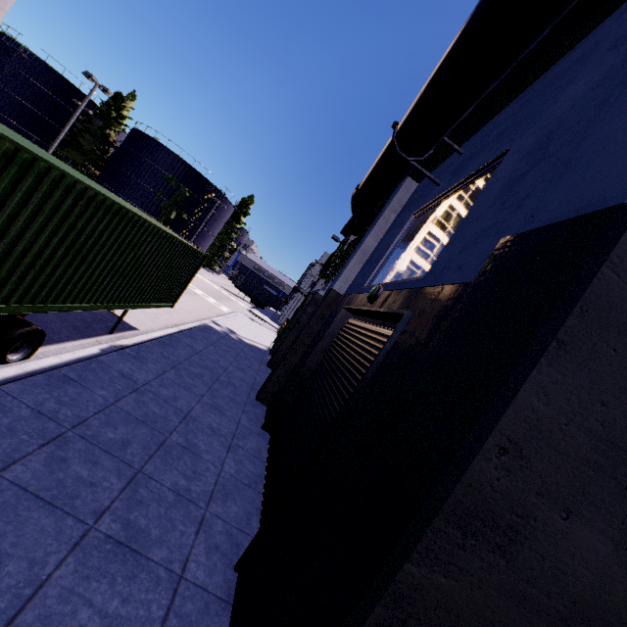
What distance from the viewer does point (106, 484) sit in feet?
14.5

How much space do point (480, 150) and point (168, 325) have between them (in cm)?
1277

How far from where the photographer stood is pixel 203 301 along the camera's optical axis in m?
26.0

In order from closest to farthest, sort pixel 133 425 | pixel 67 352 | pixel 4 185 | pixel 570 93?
pixel 4 185 → pixel 570 93 → pixel 133 425 → pixel 67 352

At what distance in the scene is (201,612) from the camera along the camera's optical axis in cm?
367

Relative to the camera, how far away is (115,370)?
7293 mm

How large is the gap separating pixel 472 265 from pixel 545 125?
100 inches

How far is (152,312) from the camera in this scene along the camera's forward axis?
14344mm

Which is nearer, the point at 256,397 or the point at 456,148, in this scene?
the point at 456,148

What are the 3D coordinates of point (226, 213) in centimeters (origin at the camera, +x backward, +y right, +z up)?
(-5328, -1474, 1707)

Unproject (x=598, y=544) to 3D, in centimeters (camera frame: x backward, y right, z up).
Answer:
(-159, 144, -117)

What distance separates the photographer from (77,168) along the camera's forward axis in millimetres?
44312

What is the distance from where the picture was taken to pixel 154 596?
3523mm

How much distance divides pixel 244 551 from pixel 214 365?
7777mm

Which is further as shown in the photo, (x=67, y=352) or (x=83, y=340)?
(x=83, y=340)

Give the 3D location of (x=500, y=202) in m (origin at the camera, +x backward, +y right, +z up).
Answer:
(-4.20, 2.50, 1.49)

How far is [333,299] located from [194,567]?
864cm

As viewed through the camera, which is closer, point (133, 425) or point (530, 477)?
point (530, 477)

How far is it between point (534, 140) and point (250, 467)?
796 centimetres

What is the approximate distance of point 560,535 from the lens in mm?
1567

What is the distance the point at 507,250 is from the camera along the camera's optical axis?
2.28 meters

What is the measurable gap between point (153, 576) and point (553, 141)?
7.17m

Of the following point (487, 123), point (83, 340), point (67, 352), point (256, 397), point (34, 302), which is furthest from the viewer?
point (256, 397)
